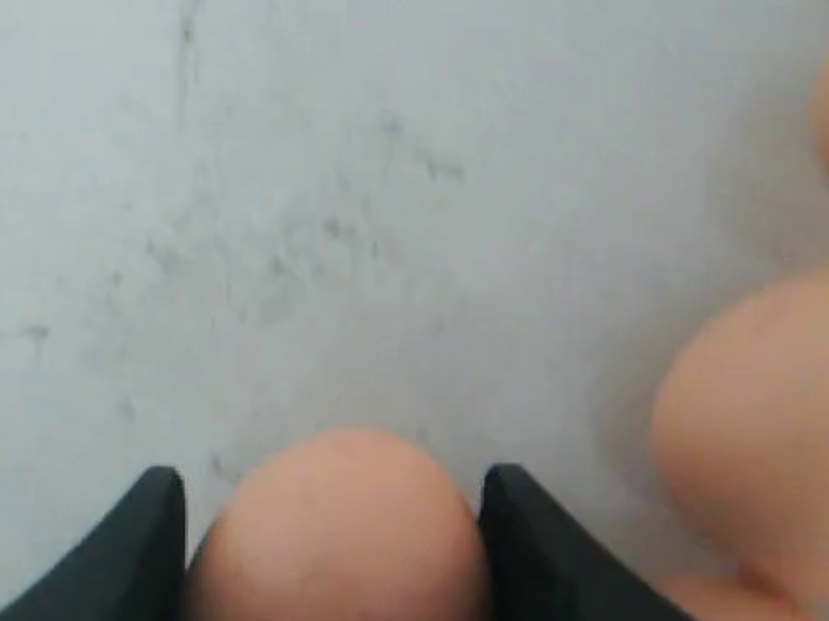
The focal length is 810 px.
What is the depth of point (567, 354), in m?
0.135
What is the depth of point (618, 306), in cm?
13.4
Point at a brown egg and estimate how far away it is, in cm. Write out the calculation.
Position in the image: (336, 606)
Edge pixels: (187, 584), (487, 584)
Apparent span = 487 − 187 = 300 px
Physical span ≈ 3.7 cm
Distance = focal length × physical span ÷ apparent span = 810 × 3.7 ÷ 300 = 10.0 cm
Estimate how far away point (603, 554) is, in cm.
9.2
